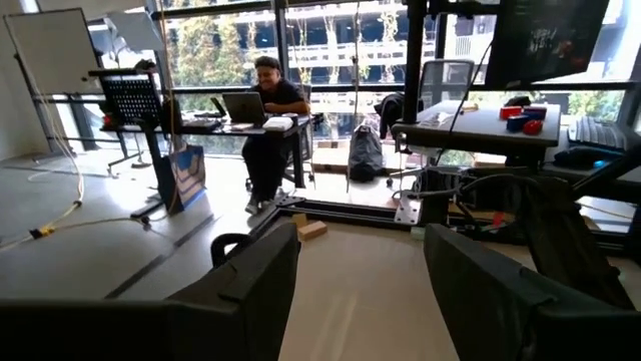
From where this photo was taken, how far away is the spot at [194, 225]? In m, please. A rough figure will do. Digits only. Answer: 2.7
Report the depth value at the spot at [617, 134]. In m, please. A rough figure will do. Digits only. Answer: 1.0
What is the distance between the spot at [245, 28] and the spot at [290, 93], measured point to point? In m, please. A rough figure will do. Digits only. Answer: 1.2
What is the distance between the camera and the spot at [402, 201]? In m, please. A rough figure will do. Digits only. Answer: 0.8
